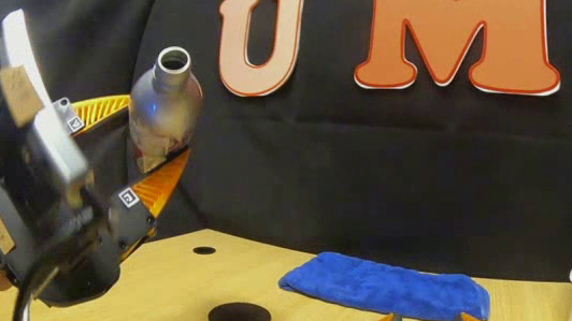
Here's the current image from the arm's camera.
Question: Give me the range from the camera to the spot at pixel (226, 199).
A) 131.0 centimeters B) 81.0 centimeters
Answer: B

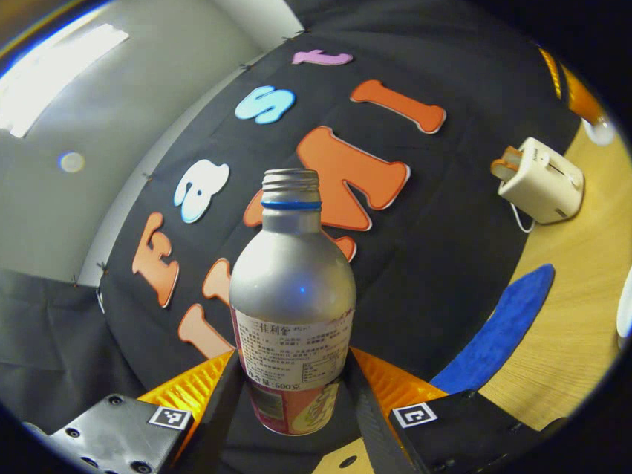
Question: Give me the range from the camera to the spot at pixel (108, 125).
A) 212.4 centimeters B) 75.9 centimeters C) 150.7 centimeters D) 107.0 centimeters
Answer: B

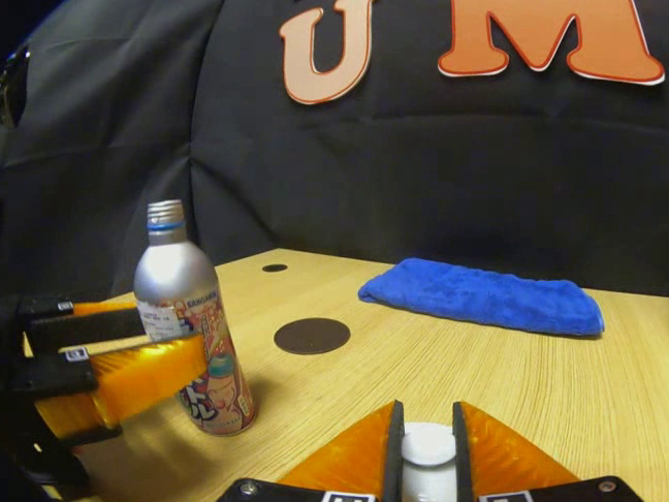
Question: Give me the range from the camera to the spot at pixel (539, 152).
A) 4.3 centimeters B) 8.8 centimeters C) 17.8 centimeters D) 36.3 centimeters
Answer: D

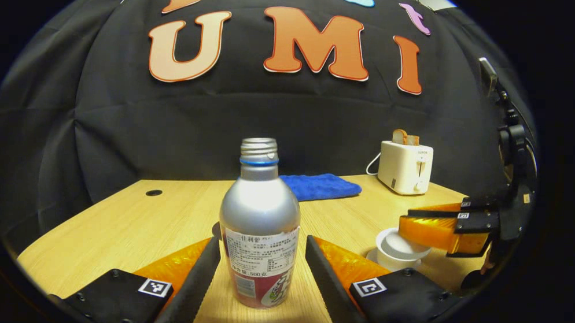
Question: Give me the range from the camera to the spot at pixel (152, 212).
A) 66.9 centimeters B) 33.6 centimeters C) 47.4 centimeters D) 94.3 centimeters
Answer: B

